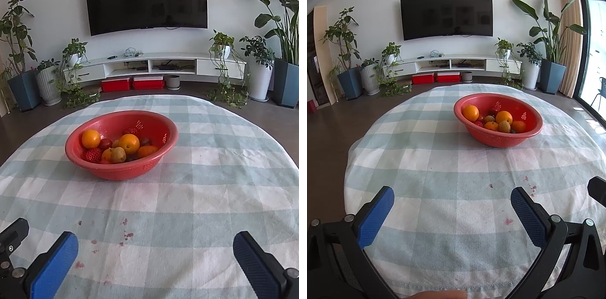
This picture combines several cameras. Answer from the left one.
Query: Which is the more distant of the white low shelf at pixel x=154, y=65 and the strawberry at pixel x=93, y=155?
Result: white low shelf
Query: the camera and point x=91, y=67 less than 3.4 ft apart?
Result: No
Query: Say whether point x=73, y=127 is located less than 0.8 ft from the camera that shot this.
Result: No
